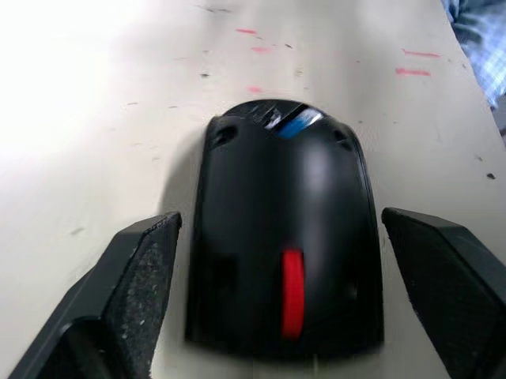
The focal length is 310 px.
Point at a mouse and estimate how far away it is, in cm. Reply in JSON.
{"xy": [285, 275], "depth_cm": 8.2}
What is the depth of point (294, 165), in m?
0.107
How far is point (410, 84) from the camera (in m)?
0.171
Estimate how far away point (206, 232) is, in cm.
9.6
